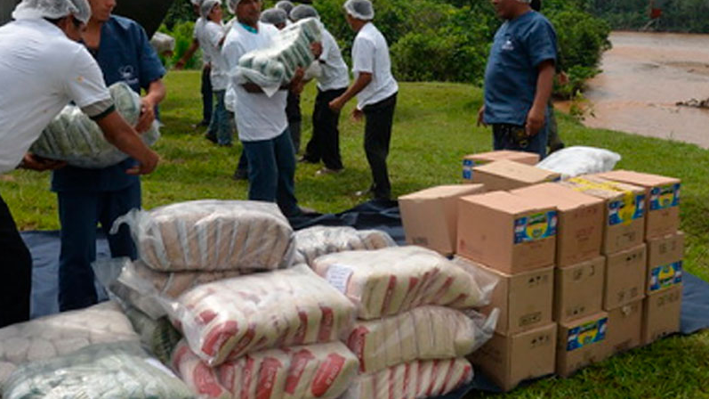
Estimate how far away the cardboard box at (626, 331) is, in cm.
342.2
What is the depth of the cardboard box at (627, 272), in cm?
336.1
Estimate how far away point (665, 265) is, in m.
3.553
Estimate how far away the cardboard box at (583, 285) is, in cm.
319.7
